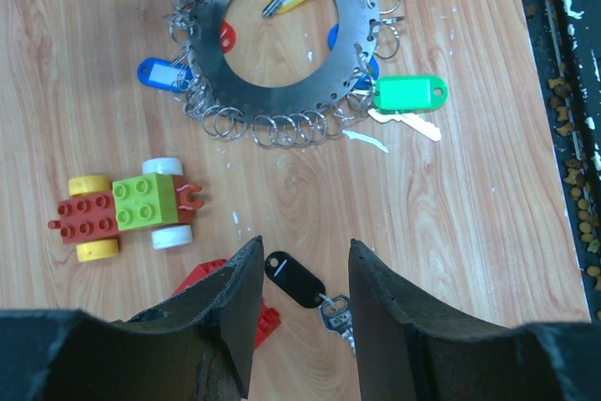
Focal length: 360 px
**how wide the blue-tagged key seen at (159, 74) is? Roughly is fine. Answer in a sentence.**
Measured across, the blue-tagged key seen at (159, 74) comes to 0.02 metres.

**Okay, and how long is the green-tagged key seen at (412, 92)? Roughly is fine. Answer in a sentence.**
Tip to tip, the green-tagged key seen at (412, 92) measures about 0.04 metres.

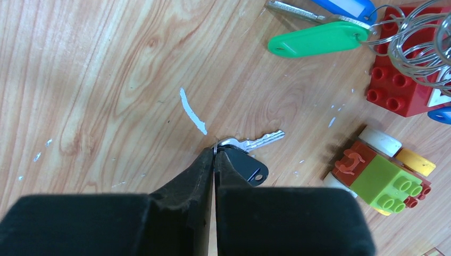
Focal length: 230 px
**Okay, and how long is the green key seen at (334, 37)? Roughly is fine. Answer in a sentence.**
Tip to tip, the green key seen at (334, 37) measures about 0.05 metres.

